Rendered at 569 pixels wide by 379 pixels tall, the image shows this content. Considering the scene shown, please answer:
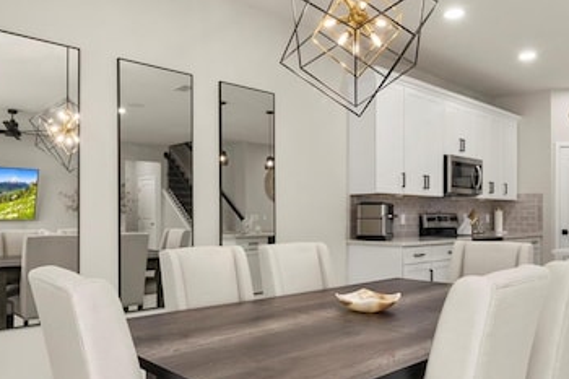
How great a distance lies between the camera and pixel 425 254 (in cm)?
444

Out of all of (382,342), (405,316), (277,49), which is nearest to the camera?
(382,342)

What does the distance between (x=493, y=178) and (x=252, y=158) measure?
137 inches

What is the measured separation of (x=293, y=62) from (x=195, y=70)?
1091 mm

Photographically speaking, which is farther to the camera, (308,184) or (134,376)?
(308,184)

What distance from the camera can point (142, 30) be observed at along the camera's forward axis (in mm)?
3343

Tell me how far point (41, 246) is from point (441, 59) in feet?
13.6

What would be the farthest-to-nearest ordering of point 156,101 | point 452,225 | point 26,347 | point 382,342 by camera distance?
point 452,225
point 156,101
point 26,347
point 382,342

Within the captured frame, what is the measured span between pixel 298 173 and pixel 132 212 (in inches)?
59.6

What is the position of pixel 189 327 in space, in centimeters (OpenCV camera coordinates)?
(-34, 50, 178)

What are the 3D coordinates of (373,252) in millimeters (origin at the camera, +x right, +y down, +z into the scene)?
(778, 564, 4394)

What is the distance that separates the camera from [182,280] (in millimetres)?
2323

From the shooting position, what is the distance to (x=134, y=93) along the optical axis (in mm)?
3240

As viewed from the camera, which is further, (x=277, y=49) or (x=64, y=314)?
(x=277, y=49)

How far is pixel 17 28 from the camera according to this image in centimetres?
281

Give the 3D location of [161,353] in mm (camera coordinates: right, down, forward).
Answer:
(-361, 484, 1452)

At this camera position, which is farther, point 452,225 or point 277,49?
point 452,225

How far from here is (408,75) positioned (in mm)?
5325

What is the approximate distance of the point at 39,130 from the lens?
9.38 ft

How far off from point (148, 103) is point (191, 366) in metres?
2.31

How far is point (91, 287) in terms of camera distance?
1151 millimetres

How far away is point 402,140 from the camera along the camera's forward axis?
15.5 feet

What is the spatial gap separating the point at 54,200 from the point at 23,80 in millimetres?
668
